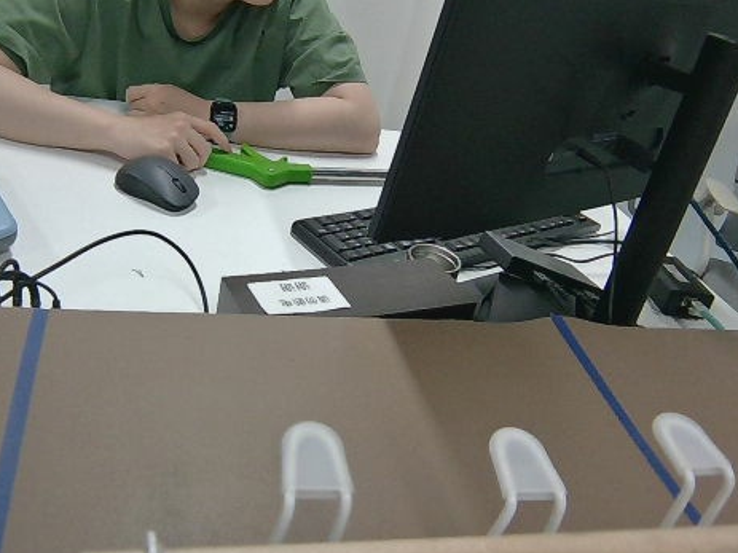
the camera and the point at [694, 90] less than 50in apart? True or false?
Answer:
True.
Find the distance between the point at [233, 330] and the camera.
Answer:
20.3in.
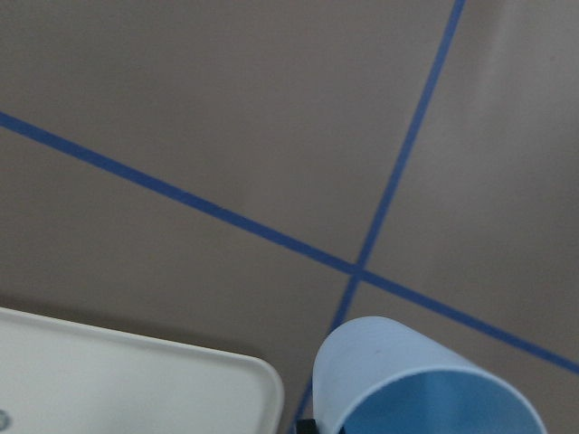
the camera and the point at [458, 72] less than 30in apart? True or false?
Answer:
True.
Find the distance between the point at [96, 336] and the camera.
Answer:
12.3in.
